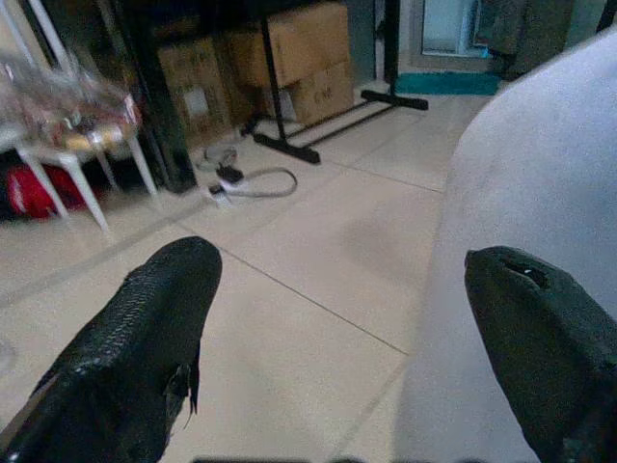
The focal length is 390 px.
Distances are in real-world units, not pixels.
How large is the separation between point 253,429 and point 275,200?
68.7 centimetres

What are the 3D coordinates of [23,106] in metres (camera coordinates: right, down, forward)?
(-0.759, -0.326, 1.017)

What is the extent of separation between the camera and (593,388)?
0.199 feet

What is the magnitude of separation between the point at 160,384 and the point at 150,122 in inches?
48.89

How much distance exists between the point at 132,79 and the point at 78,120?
191 millimetres

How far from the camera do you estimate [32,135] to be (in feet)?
3.403

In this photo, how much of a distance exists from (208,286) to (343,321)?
75.5 centimetres

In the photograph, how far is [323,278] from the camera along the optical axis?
917mm

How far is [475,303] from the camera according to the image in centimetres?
9.9

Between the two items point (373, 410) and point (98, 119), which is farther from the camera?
point (98, 119)

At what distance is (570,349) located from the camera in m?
0.065

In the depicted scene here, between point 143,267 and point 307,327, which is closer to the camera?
point 143,267

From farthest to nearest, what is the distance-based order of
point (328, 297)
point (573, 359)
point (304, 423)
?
point (328, 297) > point (304, 423) > point (573, 359)

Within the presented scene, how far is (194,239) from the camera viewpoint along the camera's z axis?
0.326 ft

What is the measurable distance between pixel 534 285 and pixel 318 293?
819 millimetres

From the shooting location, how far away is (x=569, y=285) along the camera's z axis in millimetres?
74

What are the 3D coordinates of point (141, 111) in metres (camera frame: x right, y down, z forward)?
(-0.512, -0.355, 1.157)

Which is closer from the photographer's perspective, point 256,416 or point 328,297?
point 256,416

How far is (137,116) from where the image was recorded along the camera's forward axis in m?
1.124

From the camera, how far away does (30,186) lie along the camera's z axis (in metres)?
1.174

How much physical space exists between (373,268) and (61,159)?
0.863 meters

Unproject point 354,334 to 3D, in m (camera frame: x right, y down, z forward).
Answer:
(0.081, 0.208, 0.795)

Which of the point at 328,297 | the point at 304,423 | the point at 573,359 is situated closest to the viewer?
the point at 573,359
